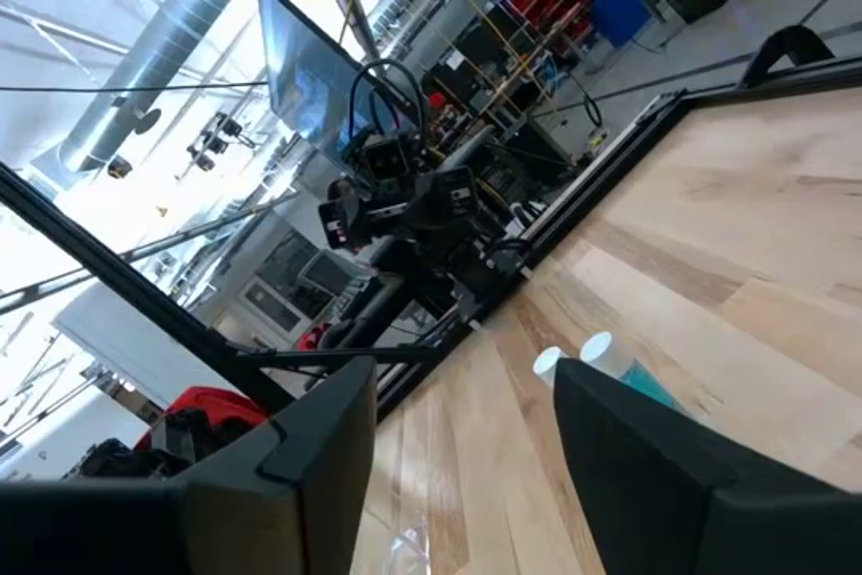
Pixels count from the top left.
How far to the side of the end effector does the white cap at (605, 356) lie? (Unit: centimeters) Return JSON. Count right as positive.
=> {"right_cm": 9.4}
How far to go forward till I'm level with the white cap at (605, 356)? (Unit: centimeters) Return JSON.
=> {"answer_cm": 16.1}
